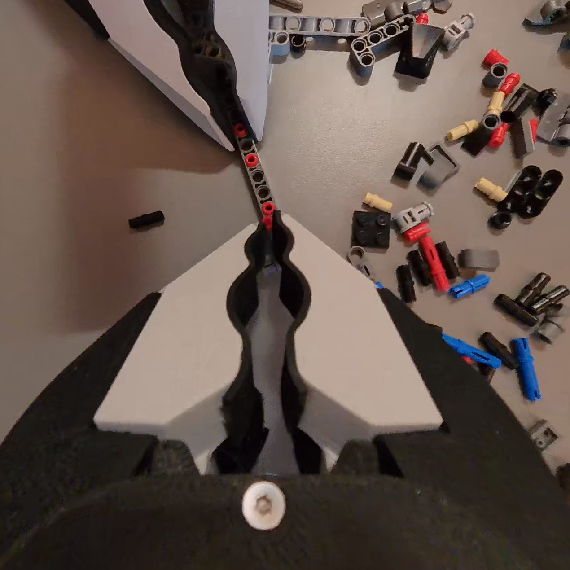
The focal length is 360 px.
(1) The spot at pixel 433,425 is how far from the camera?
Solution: About 0.068m
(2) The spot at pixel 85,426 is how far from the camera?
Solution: About 0.064m
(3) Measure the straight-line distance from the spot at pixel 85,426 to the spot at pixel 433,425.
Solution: About 0.061m
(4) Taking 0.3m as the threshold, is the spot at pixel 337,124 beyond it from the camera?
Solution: No
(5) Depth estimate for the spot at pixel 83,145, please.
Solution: About 0.174m
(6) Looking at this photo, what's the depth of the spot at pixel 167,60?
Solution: About 0.129m
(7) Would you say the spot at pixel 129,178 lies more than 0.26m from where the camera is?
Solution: No
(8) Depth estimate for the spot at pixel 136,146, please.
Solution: About 0.172m
